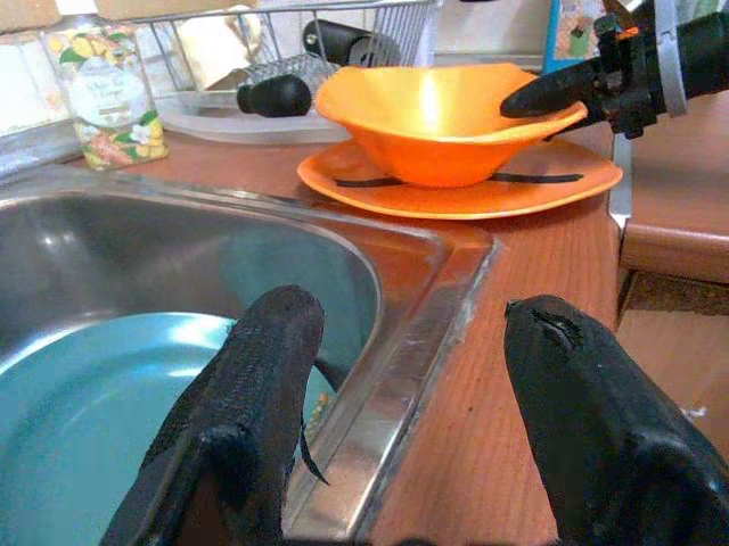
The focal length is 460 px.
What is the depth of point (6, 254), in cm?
38.1
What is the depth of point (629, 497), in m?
0.061
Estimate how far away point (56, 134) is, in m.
0.478
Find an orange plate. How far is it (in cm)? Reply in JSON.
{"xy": [345, 162], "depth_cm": 38.7}
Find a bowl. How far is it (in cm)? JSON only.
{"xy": [428, 125], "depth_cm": 41.4}
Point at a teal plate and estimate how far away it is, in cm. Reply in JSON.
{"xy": [84, 404], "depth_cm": 32.2}
